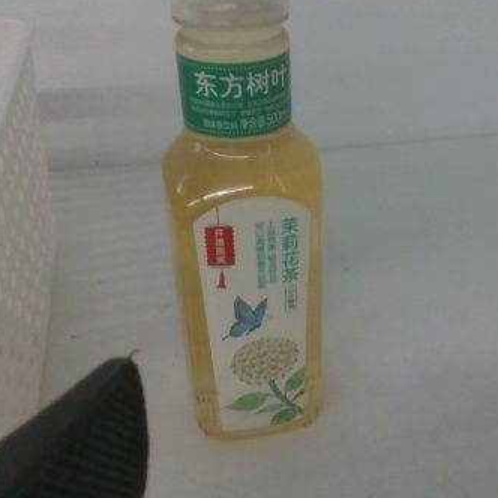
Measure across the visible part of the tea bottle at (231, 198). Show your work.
True size ≈ 5.6 cm
Endpoints: (168, 201), (321, 194)
Apparent size = √((321 - 168)² + (201 - 194)²) = 153 px
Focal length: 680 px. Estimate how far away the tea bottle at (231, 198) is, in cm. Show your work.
Depth = focal length × true size / apparent size = 680 × 5.6 / 153 = 24.9 cm
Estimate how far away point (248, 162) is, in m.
0.241
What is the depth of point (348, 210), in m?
0.493
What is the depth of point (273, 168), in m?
0.244
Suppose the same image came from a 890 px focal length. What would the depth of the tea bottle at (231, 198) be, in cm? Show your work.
Depth = focal length × true size / apparent size = 890 × 5.6 / 153 = 32.6 cm
